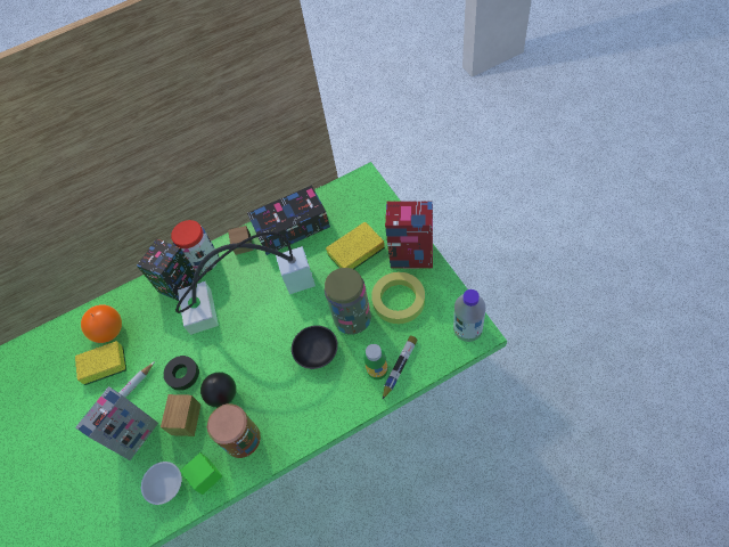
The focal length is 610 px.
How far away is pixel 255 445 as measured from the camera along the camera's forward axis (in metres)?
1.175

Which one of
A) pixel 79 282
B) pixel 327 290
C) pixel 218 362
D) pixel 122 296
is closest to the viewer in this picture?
pixel 327 290

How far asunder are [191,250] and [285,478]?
1007 mm

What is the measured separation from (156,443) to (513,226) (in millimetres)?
1656

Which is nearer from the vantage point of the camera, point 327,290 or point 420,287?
point 327,290

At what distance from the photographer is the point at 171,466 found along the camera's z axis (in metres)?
1.172

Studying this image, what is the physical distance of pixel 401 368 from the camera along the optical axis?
1229 millimetres

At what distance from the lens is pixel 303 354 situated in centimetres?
127.7

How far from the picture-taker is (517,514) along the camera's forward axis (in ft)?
6.187

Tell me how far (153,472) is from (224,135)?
897mm

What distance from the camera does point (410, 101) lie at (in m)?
2.826

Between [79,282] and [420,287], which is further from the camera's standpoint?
[79,282]

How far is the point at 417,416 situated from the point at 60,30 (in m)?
1.512

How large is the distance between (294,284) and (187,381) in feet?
0.982

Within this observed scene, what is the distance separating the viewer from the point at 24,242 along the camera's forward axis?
1591mm

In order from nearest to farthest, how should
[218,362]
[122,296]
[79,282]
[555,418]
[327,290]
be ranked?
1. [327,290]
2. [218,362]
3. [122,296]
4. [79,282]
5. [555,418]

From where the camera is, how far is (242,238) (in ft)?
4.585

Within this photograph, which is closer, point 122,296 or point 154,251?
point 154,251

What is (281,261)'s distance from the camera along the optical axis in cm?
130.3

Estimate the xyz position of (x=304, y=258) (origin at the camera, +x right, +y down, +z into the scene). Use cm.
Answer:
(-12.7, -3.3, 130.2)

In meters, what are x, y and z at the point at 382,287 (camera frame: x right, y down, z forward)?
(0.038, 0.031, 1.318)

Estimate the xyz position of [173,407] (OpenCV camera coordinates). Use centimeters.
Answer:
(-37.3, 26.1, 119.3)

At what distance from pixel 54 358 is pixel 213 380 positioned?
41.0cm
